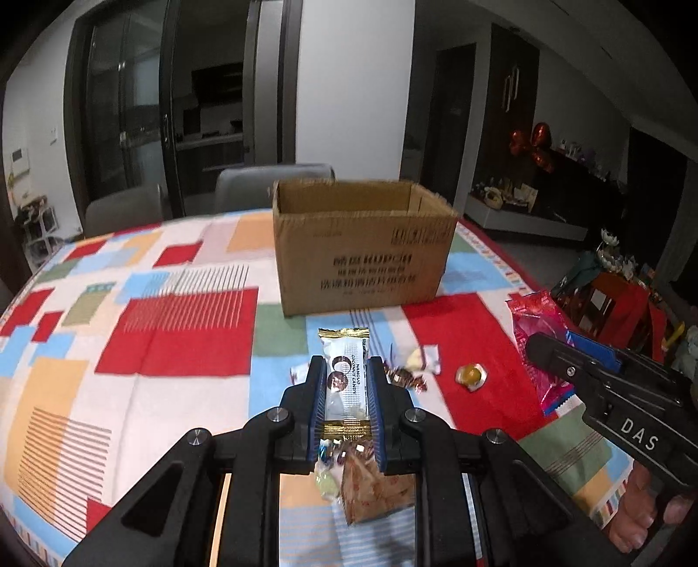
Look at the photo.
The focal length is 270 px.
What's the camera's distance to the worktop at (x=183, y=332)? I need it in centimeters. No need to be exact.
33 cm.
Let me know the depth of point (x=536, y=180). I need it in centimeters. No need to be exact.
213 cm.
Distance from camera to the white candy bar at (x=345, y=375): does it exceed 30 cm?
No.
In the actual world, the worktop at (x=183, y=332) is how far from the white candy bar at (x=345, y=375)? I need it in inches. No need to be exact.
12 in.
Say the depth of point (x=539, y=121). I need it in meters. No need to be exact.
1.80 m.
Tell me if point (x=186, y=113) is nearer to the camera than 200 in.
Yes.
